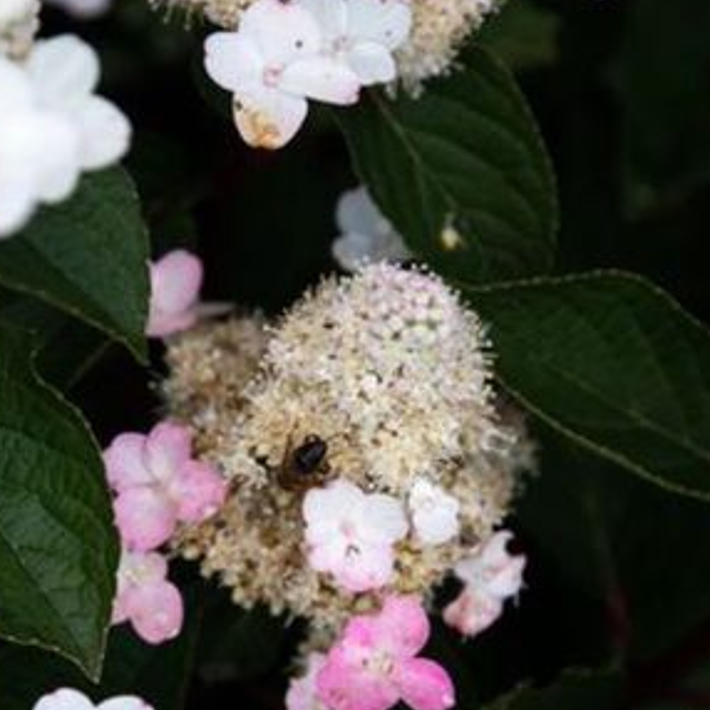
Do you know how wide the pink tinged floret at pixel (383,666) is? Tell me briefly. About 0.027 metres.
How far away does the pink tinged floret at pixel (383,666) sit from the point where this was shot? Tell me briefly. 0.790 metres, roughly.
